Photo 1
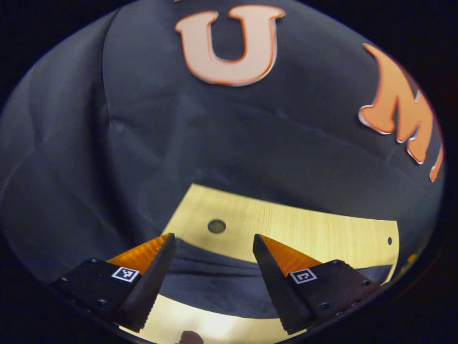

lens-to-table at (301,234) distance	43.2 cm.
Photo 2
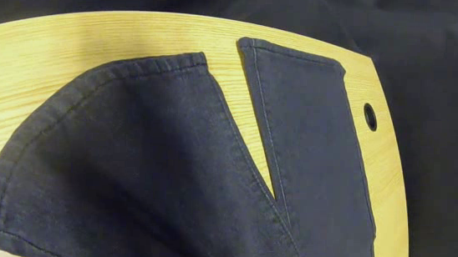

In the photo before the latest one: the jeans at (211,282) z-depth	28.9 cm.
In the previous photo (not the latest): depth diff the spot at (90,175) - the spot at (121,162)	-15.6 cm.
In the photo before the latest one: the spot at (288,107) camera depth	35.4 cm.
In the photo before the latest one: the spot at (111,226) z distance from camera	59.3 cm.
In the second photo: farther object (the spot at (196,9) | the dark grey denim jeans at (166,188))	The spot at (196,9).
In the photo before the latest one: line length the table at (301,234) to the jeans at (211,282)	33.1 cm.
